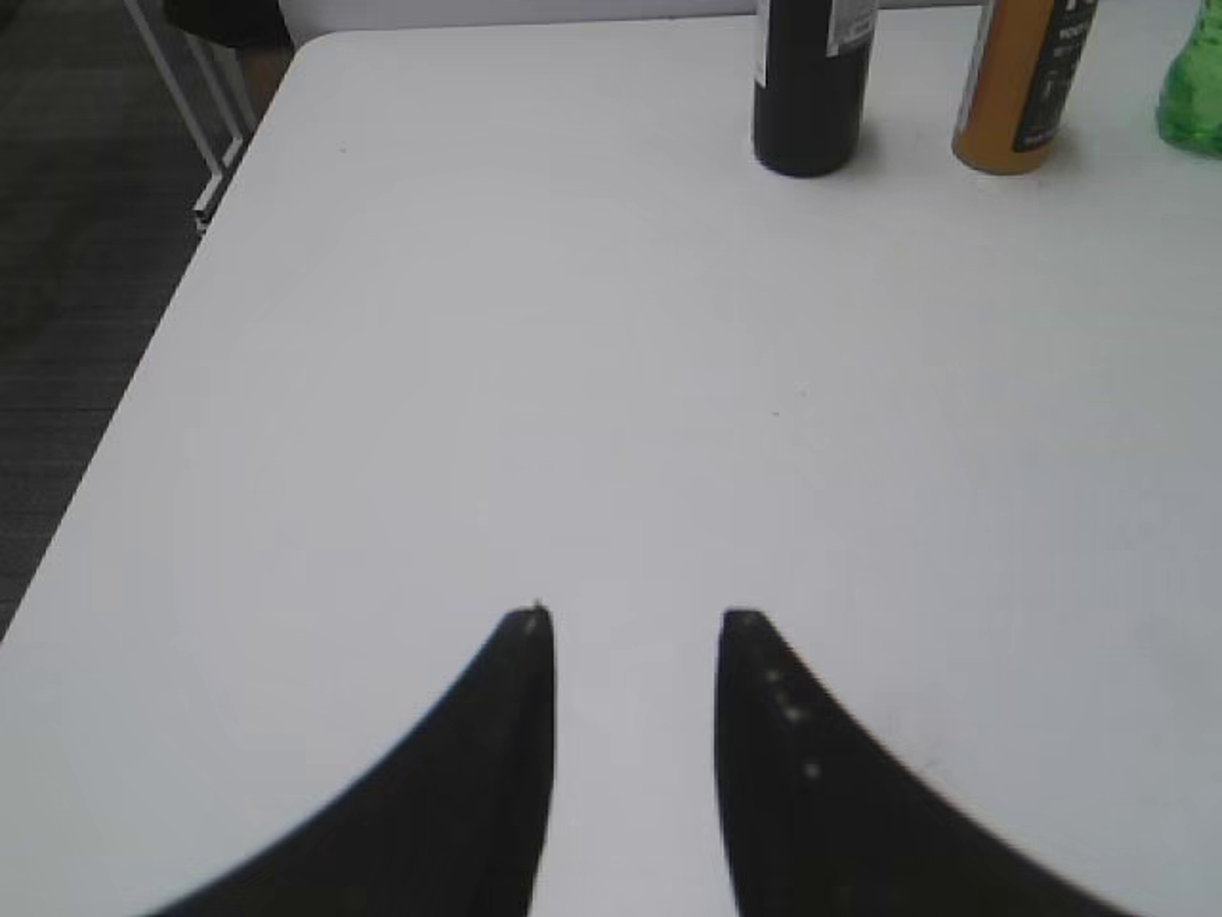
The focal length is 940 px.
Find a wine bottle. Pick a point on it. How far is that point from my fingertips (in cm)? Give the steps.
Where the fingertips would meet: pixel (632, 703), depth ≈ 12.0 cm
Wine bottle: pixel (816, 88), depth ≈ 48.4 cm
Ahead = object depth - fingertip depth = 48.4 - 12.0 = 36.4 cm
Right of the fingertips ≈ 10.2 cm
Down from the fingertips ≈ -20.8 cm
Total distance = √(ahead² + right² + down²) = √(36.4² + 10.2² + (-20.8)²) = 43.1 cm
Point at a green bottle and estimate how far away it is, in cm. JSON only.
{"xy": [1196, 96], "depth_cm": 49.8}
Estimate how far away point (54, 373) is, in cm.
148.9
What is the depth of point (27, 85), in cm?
206.5
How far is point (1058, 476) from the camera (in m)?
0.384
